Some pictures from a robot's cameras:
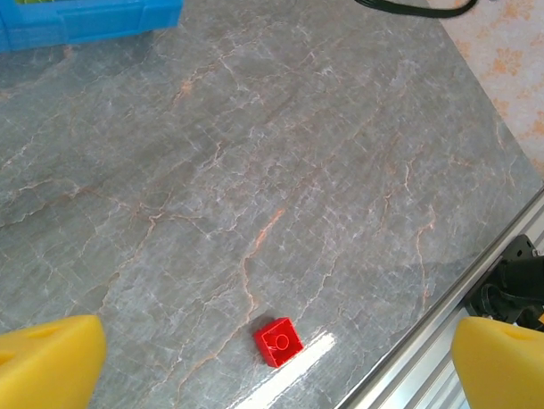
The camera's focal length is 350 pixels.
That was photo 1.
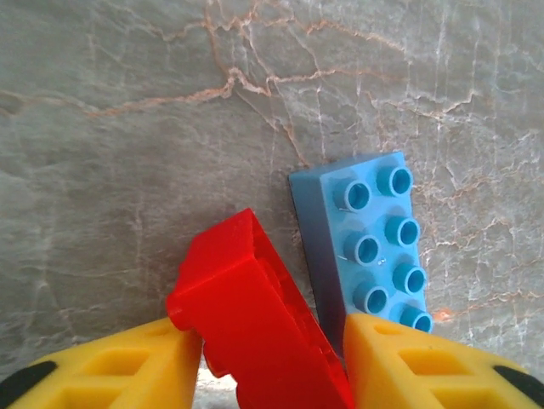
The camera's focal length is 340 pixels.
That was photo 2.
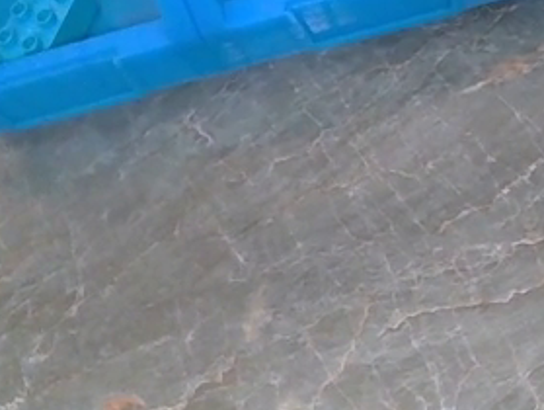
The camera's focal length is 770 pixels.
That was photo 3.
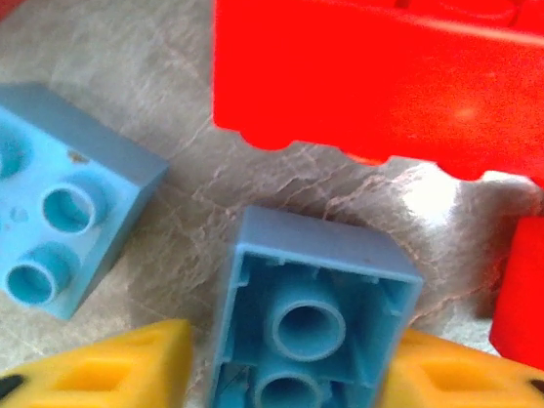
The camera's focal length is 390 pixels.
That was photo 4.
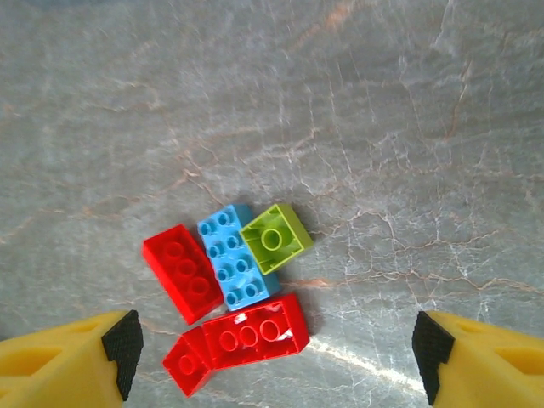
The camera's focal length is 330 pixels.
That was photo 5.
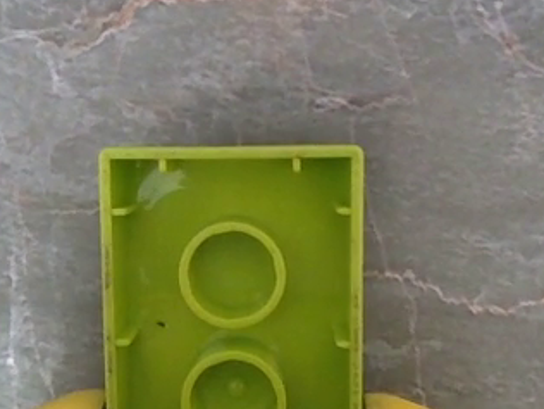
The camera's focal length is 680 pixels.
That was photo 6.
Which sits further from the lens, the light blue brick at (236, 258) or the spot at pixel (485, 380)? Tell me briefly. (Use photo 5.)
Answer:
The light blue brick at (236, 258).
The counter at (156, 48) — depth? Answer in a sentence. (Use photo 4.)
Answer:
The counter at (156, 48) sits about 7.4 cm away.
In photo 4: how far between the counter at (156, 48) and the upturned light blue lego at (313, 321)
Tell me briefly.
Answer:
Somewhere around 6.1 cm.
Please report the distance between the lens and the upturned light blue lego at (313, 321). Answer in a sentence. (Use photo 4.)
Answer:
The upturned light blue lego at (313, 321) sits about 7.1 cm away.
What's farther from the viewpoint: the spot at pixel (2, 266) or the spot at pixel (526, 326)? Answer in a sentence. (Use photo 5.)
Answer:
The spot at pixel (2, 266) is deeper.
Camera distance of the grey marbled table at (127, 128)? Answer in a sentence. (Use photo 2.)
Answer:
Its depth is about 8.8 cm.
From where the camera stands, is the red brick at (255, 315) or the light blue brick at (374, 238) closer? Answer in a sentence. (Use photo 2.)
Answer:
The red brick is in front.
